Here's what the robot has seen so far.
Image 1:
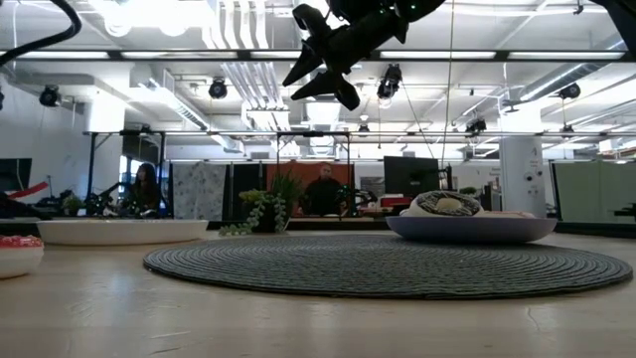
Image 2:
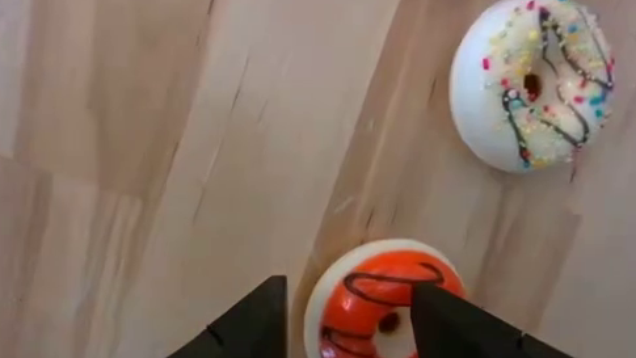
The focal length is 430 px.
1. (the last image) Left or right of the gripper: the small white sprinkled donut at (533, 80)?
right
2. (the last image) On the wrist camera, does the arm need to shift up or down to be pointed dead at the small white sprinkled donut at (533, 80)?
up
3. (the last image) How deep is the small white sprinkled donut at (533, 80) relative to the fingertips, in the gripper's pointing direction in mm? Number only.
35
